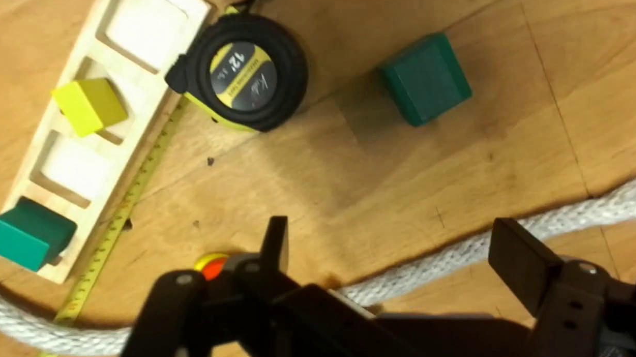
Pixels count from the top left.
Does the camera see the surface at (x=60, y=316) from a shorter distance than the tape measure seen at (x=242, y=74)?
no
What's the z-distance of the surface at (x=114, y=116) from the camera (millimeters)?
229 mm
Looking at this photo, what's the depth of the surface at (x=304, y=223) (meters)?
0.265 m
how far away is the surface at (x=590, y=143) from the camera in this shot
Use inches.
9.9 in
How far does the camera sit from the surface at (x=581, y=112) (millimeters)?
246 mm
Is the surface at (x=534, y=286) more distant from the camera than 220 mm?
no
